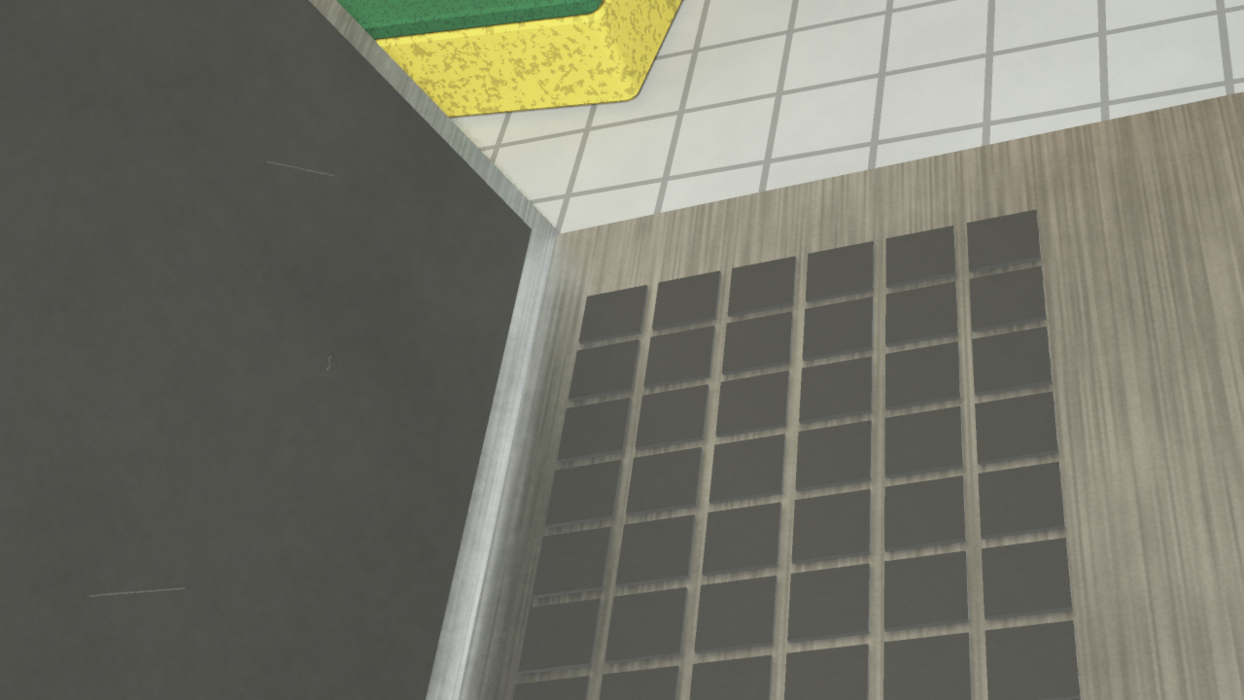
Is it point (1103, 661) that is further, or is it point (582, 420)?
point (582, 420)

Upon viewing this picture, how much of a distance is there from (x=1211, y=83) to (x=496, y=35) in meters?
0.200

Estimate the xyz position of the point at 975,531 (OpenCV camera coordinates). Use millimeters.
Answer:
(69, 35, 329)

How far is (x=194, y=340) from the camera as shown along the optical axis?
1.053ft

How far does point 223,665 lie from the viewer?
0.975 ft

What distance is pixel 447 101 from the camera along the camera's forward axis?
1.707 feet

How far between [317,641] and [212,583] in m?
0.026

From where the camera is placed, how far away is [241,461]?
1.047 feet

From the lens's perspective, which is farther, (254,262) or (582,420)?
(582,420)

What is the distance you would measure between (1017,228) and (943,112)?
70mm

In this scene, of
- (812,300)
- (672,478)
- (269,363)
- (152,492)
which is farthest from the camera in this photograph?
(812,300)

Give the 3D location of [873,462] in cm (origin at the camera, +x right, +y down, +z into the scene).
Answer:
(5.2, 2.3, 35.0)

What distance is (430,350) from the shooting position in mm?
381

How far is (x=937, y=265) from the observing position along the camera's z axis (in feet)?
1.258

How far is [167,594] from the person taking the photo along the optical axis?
0.961 feet

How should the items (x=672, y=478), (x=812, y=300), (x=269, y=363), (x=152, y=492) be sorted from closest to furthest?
(x=152, y=492), (x=269, y=363), (x=672, y=478), (x=812, y=300)

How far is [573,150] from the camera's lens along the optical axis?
49.1 cm

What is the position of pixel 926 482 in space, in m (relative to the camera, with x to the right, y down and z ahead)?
(0.061, 0.027, 0.340)

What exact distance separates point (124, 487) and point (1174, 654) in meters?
0.186

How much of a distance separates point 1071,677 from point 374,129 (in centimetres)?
20.0

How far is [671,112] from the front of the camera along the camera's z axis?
48.7 centimetres

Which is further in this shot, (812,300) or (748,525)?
(812,300)

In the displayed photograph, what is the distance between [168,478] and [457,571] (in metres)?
0.078
